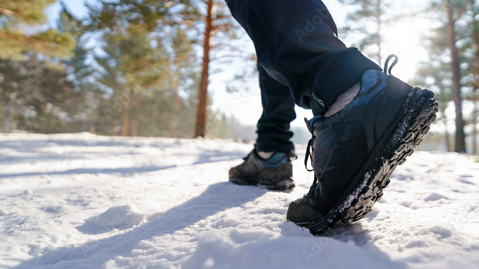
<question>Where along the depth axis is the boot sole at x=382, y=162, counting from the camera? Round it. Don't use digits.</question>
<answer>forty-nine centimetres</answer>
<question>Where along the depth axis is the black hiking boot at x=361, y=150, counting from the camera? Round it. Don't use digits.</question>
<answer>fifty centimetres</answer>
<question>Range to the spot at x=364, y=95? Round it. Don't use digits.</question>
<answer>fifty-one centimetres</answer>
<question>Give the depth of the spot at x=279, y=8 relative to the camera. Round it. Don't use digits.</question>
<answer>fifty-five centimetres</answer>
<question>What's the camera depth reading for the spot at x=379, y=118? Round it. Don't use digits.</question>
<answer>fifty centimetres</answer>
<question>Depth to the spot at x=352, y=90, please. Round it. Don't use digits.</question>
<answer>fifty-two centimetres</answer>
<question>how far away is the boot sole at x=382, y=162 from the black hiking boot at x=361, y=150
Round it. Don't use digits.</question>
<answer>three centimetres</answer>
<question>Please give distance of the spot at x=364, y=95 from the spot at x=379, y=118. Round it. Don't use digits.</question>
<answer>four centimetres</answer>
